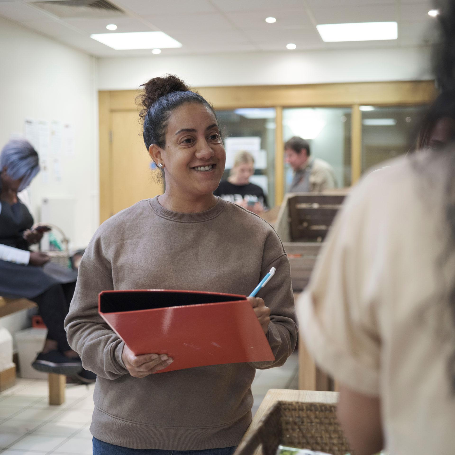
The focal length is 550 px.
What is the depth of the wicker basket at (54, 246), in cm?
429.7
